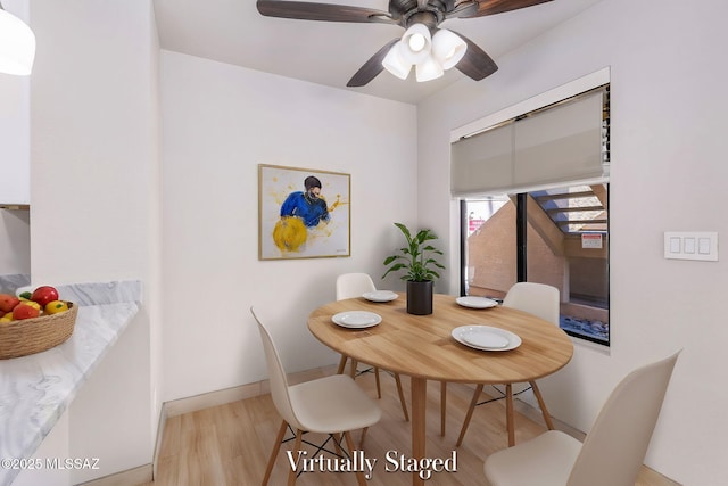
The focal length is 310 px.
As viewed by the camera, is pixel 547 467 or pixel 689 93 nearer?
pixel 547 467

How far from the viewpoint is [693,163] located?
4.80 ft

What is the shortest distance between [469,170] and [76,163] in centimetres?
262

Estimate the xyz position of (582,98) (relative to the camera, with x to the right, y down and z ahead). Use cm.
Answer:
(133, -88, 188)

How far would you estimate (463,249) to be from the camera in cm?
294

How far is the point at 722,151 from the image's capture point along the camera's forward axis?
1377 mm

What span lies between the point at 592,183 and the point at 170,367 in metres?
3.08

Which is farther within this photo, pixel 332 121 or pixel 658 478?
pixel 332 121

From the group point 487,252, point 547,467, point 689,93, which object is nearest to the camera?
point 547,467

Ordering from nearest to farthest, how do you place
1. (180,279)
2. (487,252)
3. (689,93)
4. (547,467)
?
(547,467) → (689,93) → (180,279) → (487,252)

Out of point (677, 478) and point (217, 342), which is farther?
point (217, 342)

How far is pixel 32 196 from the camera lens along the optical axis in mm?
1425

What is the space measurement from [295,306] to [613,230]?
91.4 inches

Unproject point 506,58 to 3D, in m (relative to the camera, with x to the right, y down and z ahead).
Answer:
(1.08, -1.40, 2.34)

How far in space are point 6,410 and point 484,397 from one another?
2.60 meters

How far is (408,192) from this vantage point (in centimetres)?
329

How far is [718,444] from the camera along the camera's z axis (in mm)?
1390

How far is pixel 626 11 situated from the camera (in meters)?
1.68

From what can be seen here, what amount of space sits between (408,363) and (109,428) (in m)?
1.55

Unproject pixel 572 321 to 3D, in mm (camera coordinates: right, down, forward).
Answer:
(1463, 550, 2164)

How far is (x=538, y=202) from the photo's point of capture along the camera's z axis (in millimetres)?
2363

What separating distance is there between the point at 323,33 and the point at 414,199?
1.76 meters

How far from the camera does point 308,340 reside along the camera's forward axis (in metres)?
2.76
